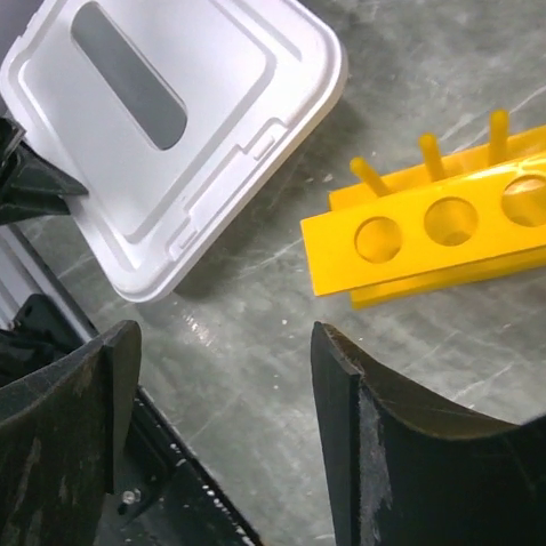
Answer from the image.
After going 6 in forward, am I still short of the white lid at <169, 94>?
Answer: Yes
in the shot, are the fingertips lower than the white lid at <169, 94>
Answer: Yes.
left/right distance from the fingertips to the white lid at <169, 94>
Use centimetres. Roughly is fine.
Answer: Should be 5 cm left.
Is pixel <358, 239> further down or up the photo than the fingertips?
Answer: In the photo, pixel <358, 239> appears further up.
